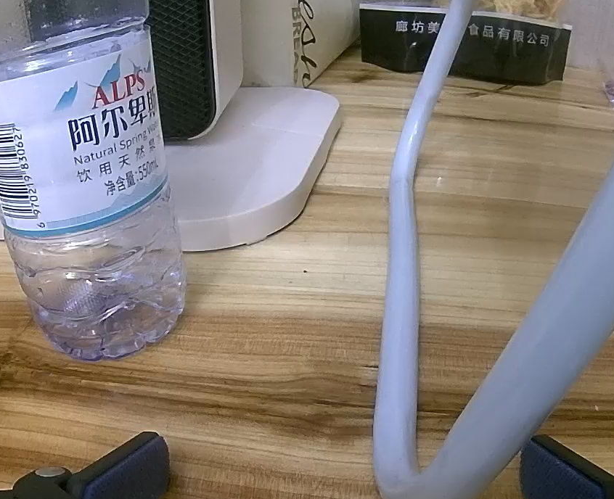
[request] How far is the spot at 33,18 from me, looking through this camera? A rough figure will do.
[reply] Roughly 13 centimeters
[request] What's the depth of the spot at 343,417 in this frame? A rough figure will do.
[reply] Roughly 17 centimeters
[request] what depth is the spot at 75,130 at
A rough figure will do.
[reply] Roughly 15 centimeters
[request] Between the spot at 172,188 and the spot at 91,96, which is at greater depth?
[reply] The spot at 172,188
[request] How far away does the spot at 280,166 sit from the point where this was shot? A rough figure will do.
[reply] Roughly 29 centimeters
